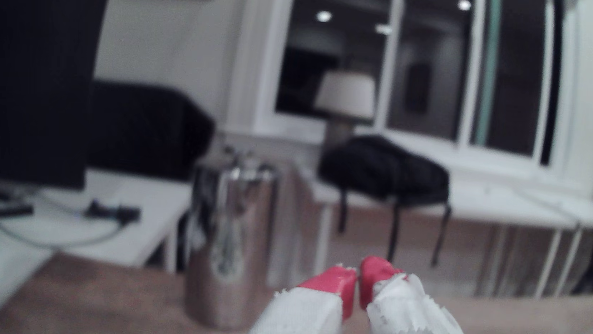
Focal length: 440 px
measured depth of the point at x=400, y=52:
1.73m
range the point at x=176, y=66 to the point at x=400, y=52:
0.90m
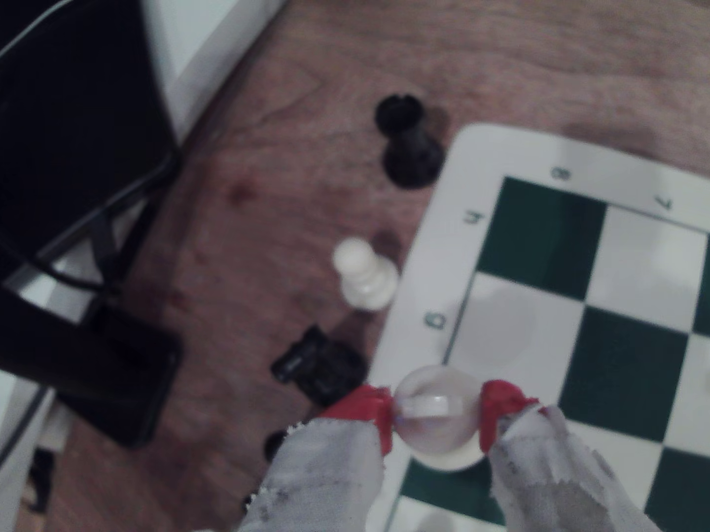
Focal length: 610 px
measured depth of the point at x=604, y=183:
0.19m
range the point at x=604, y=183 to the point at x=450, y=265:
0.06m
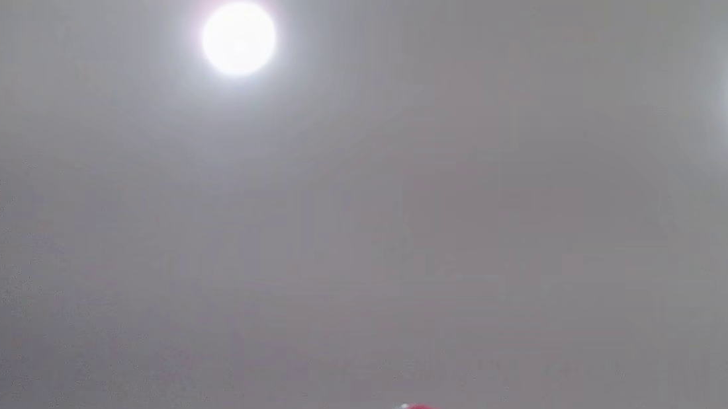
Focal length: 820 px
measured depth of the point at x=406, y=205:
0.60m
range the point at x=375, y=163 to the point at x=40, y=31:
0.28m
